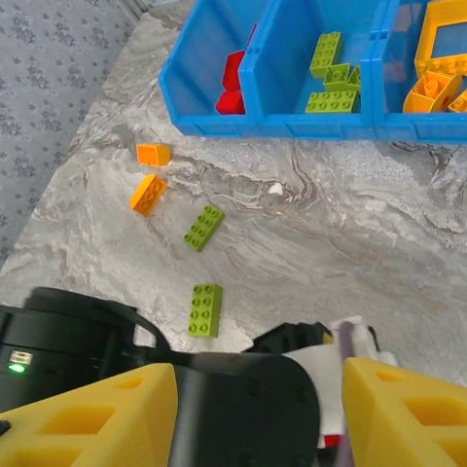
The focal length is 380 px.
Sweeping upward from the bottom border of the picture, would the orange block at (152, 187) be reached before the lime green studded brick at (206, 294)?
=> No.
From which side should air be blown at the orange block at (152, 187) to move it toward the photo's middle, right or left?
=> Left.
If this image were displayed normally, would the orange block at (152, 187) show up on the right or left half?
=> Left.
